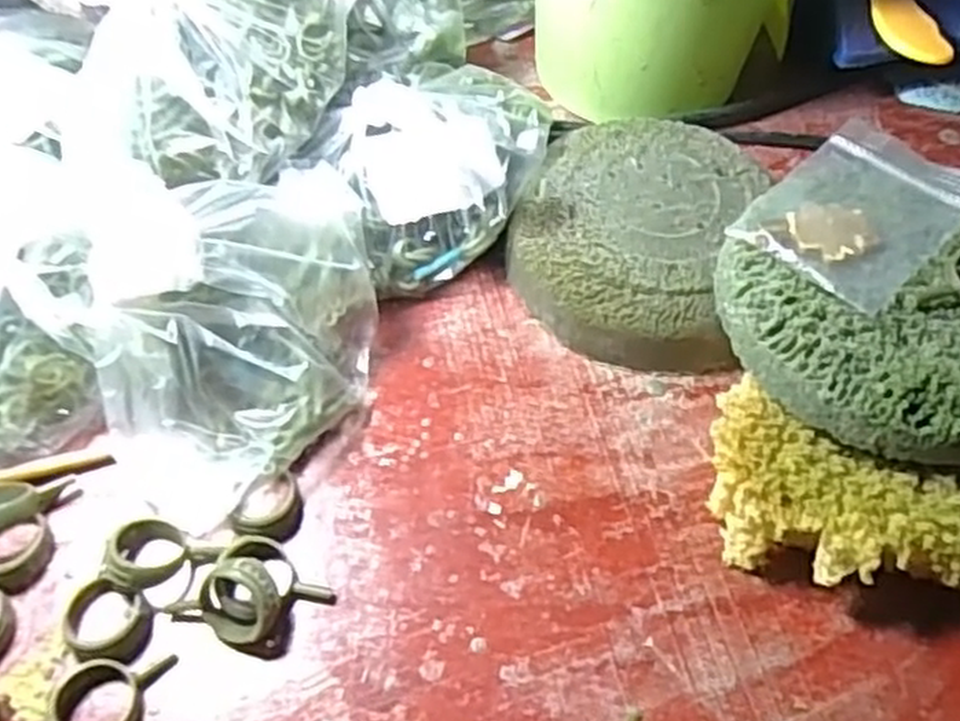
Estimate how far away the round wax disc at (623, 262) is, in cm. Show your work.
Opposite edges: (526, 187), (771, 186)
Physical size: about 9.3 cm
Size in pixels = sqrt((771 - 526)^2 + (187 - 186)^2) = 245 px
Focal length: about 870 px
Distance = focal length * physical size / size in pixels = 870 * 9.3 / 245 = 33.0 cm
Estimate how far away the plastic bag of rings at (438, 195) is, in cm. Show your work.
Opposite edges: (363, 230), (550, 112)
Physical size: about 8.7 cm
Size in pixels = sqrt((550 - 363)^2 + (230 - 112)^2) = 221 px
Distance = focal length * physical size / size in pixels = 870 * 8.7 / 221 = 34.2 cm
